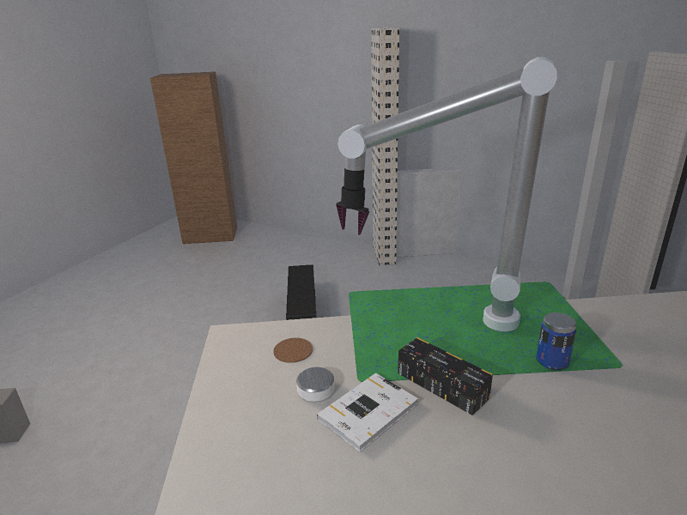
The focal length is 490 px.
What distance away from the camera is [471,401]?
100.5cm

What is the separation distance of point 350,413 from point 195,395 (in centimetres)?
36.4

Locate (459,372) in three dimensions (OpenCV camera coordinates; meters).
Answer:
(0.248, 0.247, 1.039)

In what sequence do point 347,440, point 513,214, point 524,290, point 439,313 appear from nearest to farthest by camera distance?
point 347,440 → point 513,214 → point 439,313 → point 524,290

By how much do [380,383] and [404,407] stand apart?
0.295 feet

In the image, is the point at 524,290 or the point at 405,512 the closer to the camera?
the point at 405,512

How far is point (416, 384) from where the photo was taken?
1.111 meters

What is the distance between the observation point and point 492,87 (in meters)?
1.062

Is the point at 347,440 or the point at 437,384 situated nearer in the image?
the point at 347,440

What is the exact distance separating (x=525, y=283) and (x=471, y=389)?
2.063ft

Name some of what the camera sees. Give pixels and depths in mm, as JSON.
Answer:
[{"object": "book", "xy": [367, 411], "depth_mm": 1018}, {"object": "can", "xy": [315, 384], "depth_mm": 1075}, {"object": "coaster", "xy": [293, 350], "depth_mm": 1240}, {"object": "jar", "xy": [556, 341], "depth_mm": 1101}]

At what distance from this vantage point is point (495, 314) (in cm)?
129.4

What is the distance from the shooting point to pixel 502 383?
3.638 ft

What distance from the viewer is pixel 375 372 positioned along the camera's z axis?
115.6 centimetres

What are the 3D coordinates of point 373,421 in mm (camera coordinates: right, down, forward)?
(60, 334, 993)

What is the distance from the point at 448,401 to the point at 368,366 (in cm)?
21.2

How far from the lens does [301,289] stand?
2804mm

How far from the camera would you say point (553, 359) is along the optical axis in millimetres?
1122
